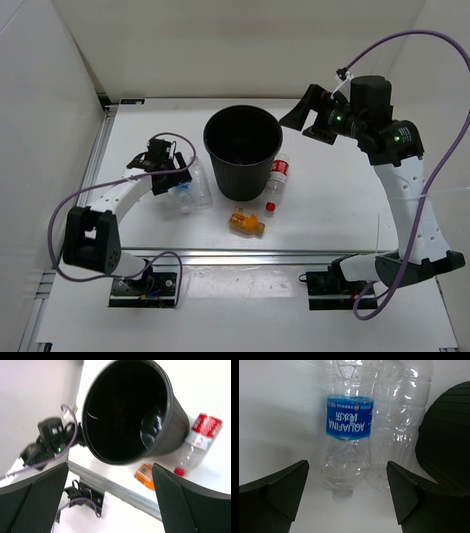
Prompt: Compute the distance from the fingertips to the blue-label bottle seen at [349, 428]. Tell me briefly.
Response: roughly 3.7 cm

